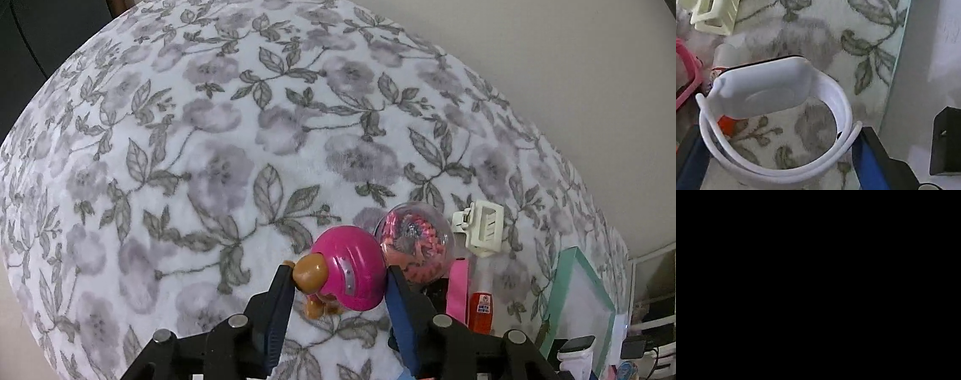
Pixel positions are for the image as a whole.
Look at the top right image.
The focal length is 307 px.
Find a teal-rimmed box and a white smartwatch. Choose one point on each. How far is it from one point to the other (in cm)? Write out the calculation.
Teal-rimmed box: at (907, 49), depth ≈ 22.2 cm
White smartwatch: at (768, 86), depth ≈ 11.8 cm
Offset in the image plane ≈ 10.5 cm
Depth offset = 22.2 - 11.8 = 10.4 cm
Straight-line distance = sqrt(offset in the image plane^2 + depth offset^2) = sqrt(10.5^2 + 10.4^2) = 14.8 cm
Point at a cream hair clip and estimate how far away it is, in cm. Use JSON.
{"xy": [713, 4], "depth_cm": 24.6}
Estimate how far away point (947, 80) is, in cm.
20.4
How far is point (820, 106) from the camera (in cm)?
21.9
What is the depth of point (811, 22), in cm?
25.3
